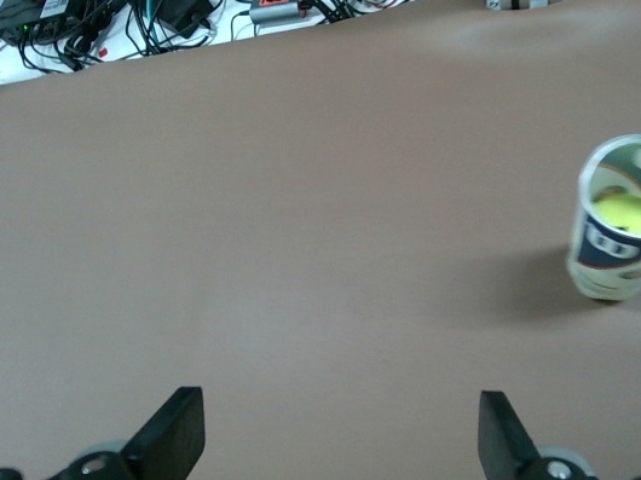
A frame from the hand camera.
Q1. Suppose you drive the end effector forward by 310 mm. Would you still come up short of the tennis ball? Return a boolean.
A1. False

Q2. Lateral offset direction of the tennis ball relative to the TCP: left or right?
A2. right

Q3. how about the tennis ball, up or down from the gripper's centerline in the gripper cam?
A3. up

